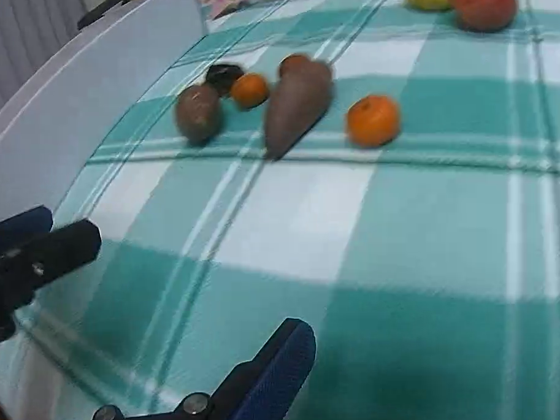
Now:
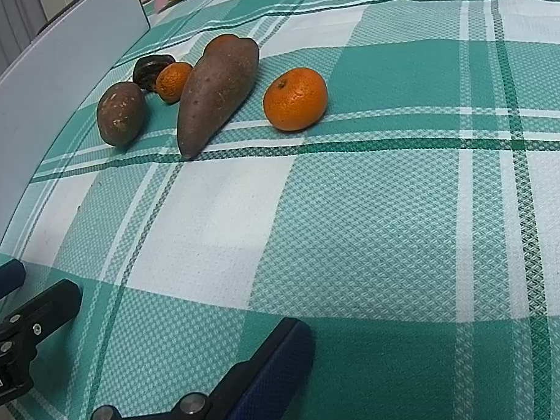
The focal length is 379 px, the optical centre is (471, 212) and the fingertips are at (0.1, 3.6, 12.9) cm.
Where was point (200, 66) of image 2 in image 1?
[282, 82]
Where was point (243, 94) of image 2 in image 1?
[320, 110]
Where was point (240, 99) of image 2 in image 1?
[318, 114]
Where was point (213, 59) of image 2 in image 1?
[294, 77]
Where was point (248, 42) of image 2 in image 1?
[323, 64]
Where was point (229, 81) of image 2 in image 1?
[309, 98]
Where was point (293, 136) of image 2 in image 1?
[370, 151]
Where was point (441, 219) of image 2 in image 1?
[494, 228]
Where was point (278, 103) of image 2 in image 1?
[360, 122]
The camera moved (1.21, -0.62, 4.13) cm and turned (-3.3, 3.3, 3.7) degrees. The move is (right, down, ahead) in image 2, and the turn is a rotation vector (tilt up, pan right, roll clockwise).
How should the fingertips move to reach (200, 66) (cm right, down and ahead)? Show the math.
Match in image 1: (282, 82)
Lens distortion: too large to triangulate
Depth by eye ≈ 15.8 cm
Right of the camera ≈ -14.9 cm
Down from the camera ≈ -8.1 cm
From the fingertips = (right, down, depth) - fingertips = (-14.9, -8.1, 15.8) - (0.1, 3.6, 12.9) = (-15.0, -11.7, 2.9) cm
Would closing now pinch that exact spot? no
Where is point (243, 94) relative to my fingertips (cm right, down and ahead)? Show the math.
Match in image 1: (320, 110)
Lens distortion: too large to triangulate
Depth by eye ≈ 17.9 cm
Right of the camera ≈ -12.9 cm
Down from the camera ≈ -6.7 cm
From the fingertips = (right, down, depth) - fingertips = (-12.9, -6.7, 17.9) - (0.1, 3.6, 12.9) = (-13.0, -10.3, 5.0) cm
Would closing now pinch that exact spot? no
